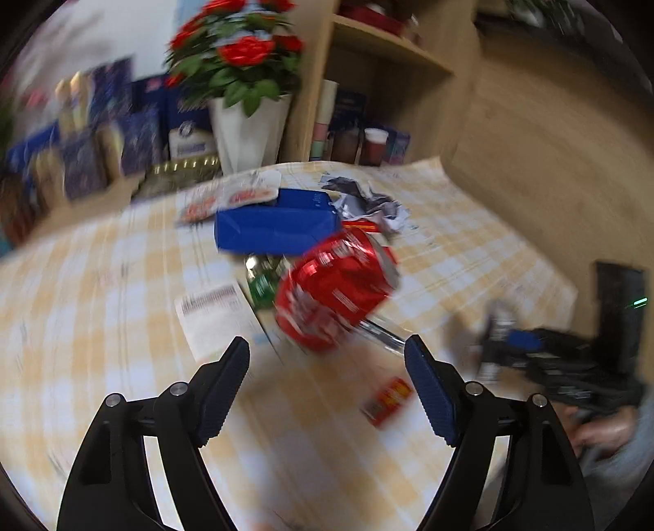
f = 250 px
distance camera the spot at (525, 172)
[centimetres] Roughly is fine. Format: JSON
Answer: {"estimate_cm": 50}
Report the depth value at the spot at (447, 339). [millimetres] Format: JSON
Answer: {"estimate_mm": 253}
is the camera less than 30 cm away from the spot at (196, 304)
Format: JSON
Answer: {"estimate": true}
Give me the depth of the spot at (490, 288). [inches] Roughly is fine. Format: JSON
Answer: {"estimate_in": 13}
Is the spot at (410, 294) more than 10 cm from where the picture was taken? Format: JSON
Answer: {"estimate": true}
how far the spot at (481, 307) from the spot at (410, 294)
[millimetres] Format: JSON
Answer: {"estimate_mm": 114}
